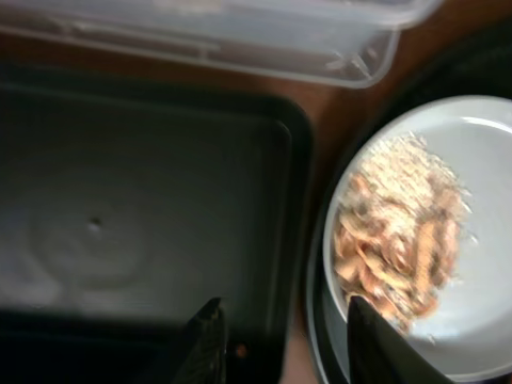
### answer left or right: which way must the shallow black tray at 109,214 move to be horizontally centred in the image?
right

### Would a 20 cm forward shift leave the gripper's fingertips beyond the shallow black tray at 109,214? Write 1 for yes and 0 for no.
1

